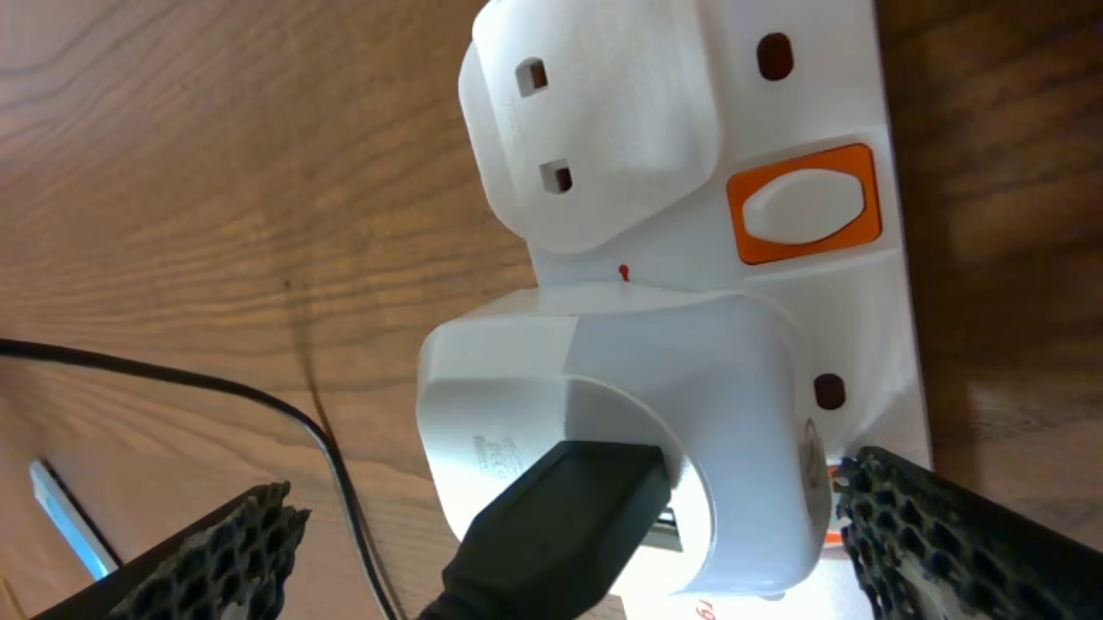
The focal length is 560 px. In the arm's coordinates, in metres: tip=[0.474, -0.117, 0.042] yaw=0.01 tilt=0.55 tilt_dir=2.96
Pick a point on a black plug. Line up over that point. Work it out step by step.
Black plug: at (554, 536)
Spot straight below the gripper: (660, 389)
Gap right in the image ≈ 0.017 m (measured parallel to the ground, though from here the point appears left of the landing spot)
Gap up in the image ≈ 0.023 m (measured parallel to the ground, though from here the point appears below the landing spot)
Image right, in the arm's axes = (cos(yaw), sin(yaw)) = (cos(0.01), sin(0.01)) = (1.000, 0.010)
Image up, in the arm's axes = (-sin(yaw), cos(yaw)) = (-0.010, 1.000)
Move = gap right × image right + gap up × image up = 0.017 × (1.000, 0.010) + 0.023 × (-0.010, 1.000) = (0.017, 0.023) m
Target = tip + move = (0.474, -0.117) + (0.017, 0.023) = (0.491, -0.094) m
Distance to move = √(0.017² + 0.023²) = 0.029 m
Lined up already (within 0.02 m)? 0.029 ≥ 0.02, so no
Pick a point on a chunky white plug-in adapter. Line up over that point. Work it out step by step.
Chunky white plug-in adapter: at (588, 97)
Spot straight below the gripper: (660, 389)
Gap right in the image ≈ -0.005 m
Gap up in the image ≈ 0.067 m
Image right, in the arm's axes = (cos(yaw), sin(yaw)) = (cos(0.01), sin(0.01)) = (1.000, 0.010)
Image up, in the arm's axes = (-sin(yaw), cos(yaw)) = (-0.010, 1.000)
Move = gap right × image right + gap up × image up = -0.005 × (1.000, 0.010) + 0.067 × (-0.010, 1.000) = (-0.006, 0.067) m
Target = tip + move = (0.474, -0.117) + (-0.006, 0.067) = (0.468, -0.050) m
Distance to move = √((-0.006)² + 0.067²) = 0.067 m
Lined up already (within 0.02 m)? 0.067 ≥ 0.02, so no
